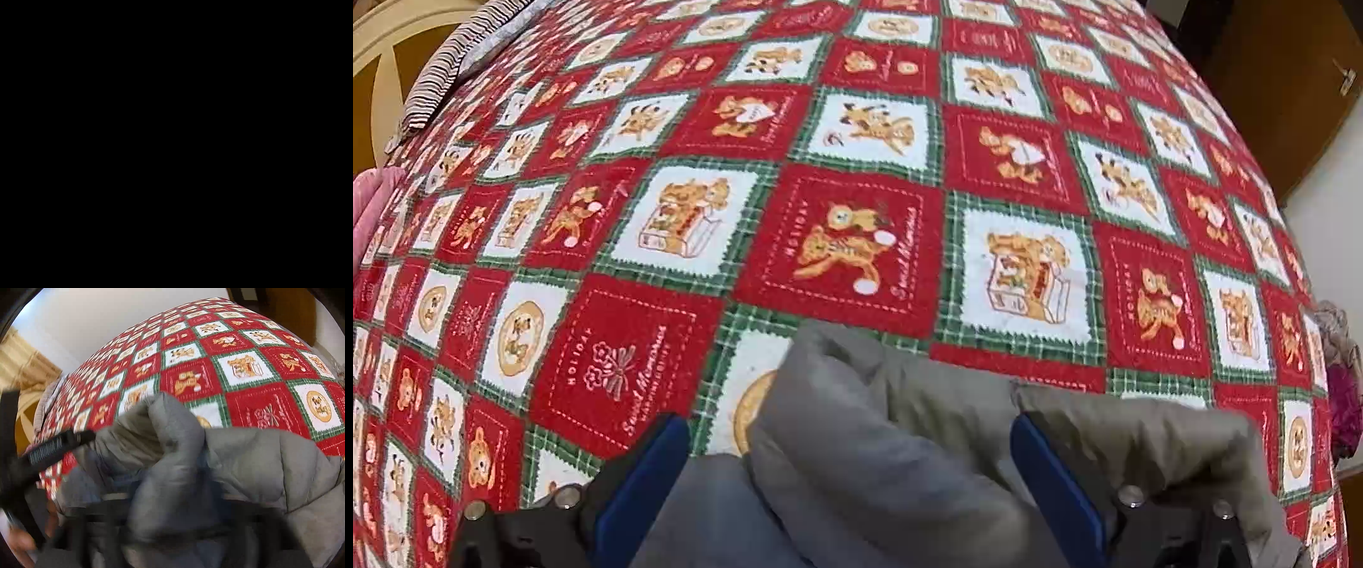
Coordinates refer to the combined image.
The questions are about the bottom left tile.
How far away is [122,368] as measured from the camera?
0.317m

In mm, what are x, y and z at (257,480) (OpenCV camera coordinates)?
(69, 36, 90)

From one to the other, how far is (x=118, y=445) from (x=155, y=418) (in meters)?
0.058

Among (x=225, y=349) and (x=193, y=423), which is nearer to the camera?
(x=193, y=423)

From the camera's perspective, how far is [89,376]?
459mm

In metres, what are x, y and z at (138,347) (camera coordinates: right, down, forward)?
(-0.117, -0.296, 0.355)

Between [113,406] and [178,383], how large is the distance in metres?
0.136

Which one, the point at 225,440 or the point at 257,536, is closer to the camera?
the point at 257,536

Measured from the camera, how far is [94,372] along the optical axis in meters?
0.447

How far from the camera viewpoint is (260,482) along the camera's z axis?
0.088 m

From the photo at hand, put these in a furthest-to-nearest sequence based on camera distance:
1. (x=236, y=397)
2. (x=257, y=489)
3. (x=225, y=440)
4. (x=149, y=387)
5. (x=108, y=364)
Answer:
1. (x=108, y=364)
2. (x=149, y=387)
3. (x=236, y=397)
4. (x=225, y=440)
5. (x=257, y=489)

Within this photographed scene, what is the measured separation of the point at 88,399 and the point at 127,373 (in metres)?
0.157

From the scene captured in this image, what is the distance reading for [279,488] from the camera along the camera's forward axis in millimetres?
76

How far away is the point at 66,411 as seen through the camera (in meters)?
0.437

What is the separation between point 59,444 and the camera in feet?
0.258

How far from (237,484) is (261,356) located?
0.202m

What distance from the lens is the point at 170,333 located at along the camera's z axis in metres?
0.301

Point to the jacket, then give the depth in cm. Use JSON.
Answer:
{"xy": [259, 460], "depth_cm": 9.4}
